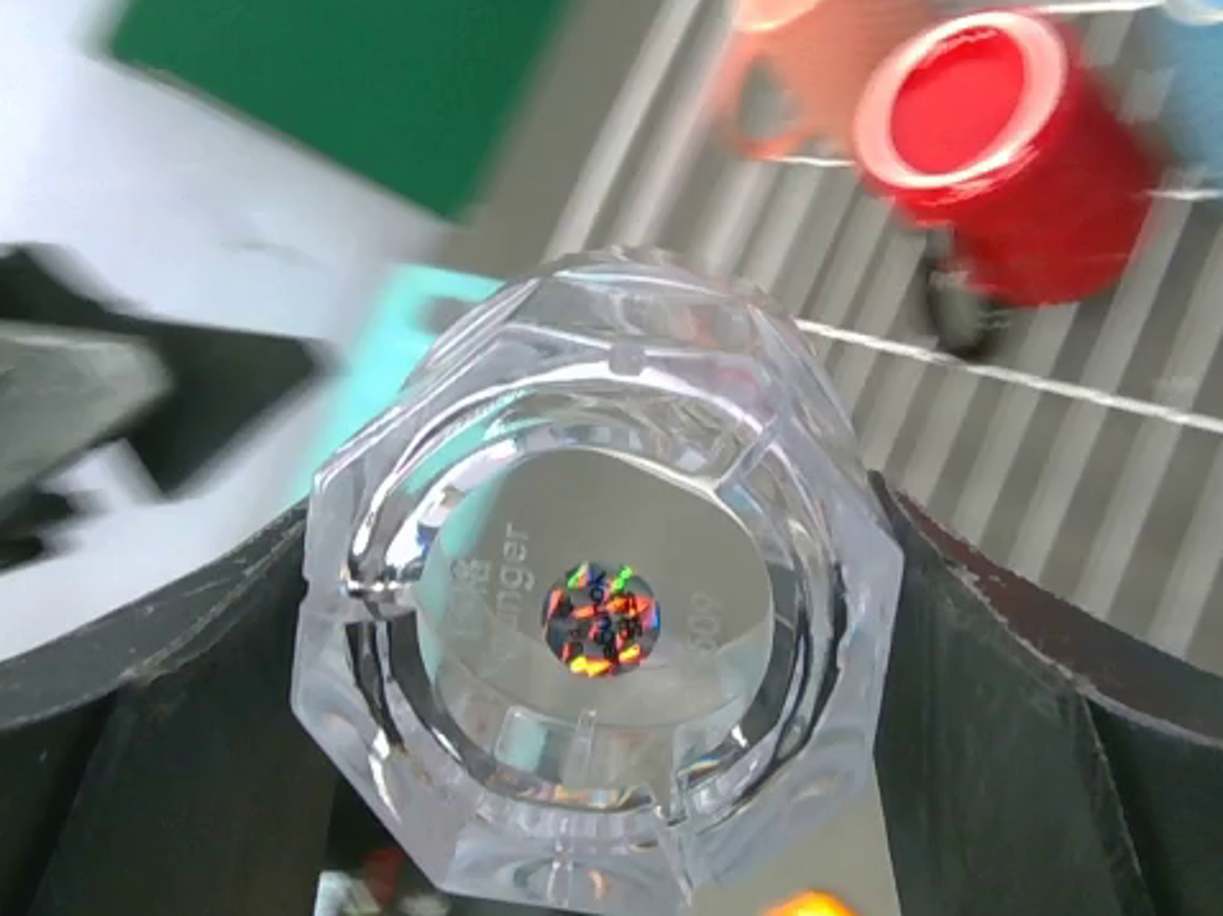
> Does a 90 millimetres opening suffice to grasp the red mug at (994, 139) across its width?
yep
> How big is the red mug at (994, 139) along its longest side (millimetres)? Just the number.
117
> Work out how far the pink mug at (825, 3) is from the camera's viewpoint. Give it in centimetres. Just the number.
39.2
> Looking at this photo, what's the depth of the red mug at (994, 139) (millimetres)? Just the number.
337
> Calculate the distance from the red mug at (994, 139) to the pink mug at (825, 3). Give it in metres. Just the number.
0.097
